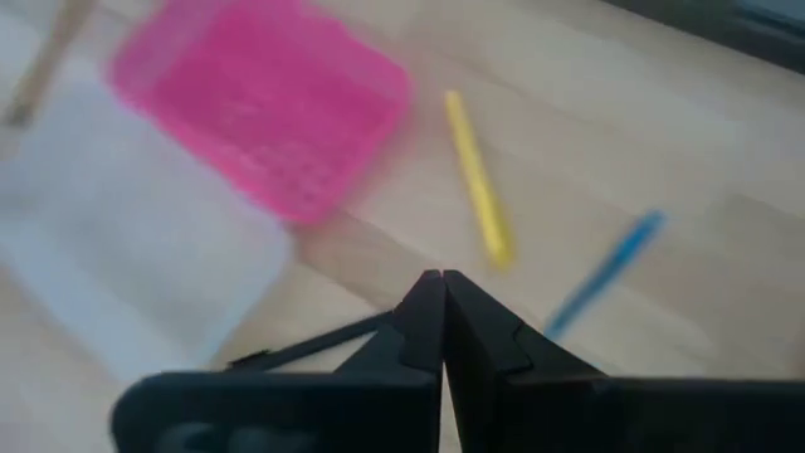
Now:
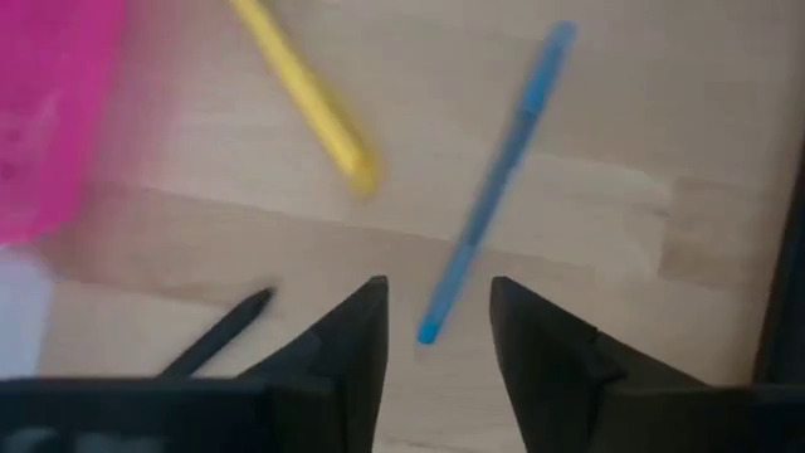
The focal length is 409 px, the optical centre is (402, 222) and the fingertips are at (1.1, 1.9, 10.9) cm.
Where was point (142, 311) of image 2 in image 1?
[325, 291]
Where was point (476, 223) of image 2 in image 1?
[562, 315]
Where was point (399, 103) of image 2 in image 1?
[536, 222]
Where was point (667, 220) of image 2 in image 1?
[701, 363]
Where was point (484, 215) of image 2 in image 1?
[570, 312]
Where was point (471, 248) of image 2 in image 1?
[555, 331]
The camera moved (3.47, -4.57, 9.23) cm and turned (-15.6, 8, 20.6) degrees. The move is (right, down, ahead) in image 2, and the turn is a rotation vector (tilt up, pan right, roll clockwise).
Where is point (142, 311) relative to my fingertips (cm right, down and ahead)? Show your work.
Same point in image 1: (325, 291)
Lens distortion: small
Without the rotation = (325, 291) rotated by (15.6, -8, -20.6) degrees = (277, 215)
Shift in x = 277 - 142 = 135 px
Pixels from centre = 277 - 402 = -125 px
Depth = (focal length × move right - pixels from centre × move ahead) / shift = (409 × 3.47 - (-125) × 9.23) / 135 = (1419.23 - (-1153.75)) / 135 = 2572.98 / 135 = 19.1 cm
Right of the camera = (x - centre x) × depth / focal length = (142 - 402) × 19.1 / 409 = -12.1 cm
Down from the camera = (y - centre y) × depth / focal length = (311 - 222) × 19.1 / 409 = 4.2 cm
From the fingertips = (right, down, depth) - fingertips = (-12.1, 4.2, 19.1) - (1.1, 1.9, 10.9) = (-13.2, 2.3, 8.2) cm
Between the fingers? no
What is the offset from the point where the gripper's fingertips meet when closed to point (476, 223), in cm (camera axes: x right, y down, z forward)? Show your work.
Same point in image 1: (562, 315)
Lens distortion: small
Without the rotation = (562, 315) rotated by (15.6, -8, -20.6) degrees = (501, 154)
Shift in y = 154 - 223 = -69 px
Pixels from centre = 154 - 222 = -68 px
Depth = (focal length × move down - pixels from centre × move ahead) / shift = (409 × (-4.57) - (-68) × 9.23) / (-69) = (-1869.13 - (-627.64)) / (-69) = -1241.49 / (-69) = 18.0 cm
Right of the camera = (x - centre x) × depth / focal length = (476 - 402) × 18.0 / 409 = 3.3 cm
Down from the camera = (y - centre y) × depth / focal length = (223 - 222) × 18.0 / 409 = 0.0 cm
From the fingertips = (right, down, depth) - fingertips = (3.3, 0.0, 18.0) - (1.1, 1.9, 10.9) = (2.2, -1.9, 7.1) cm
Between the fingers? no
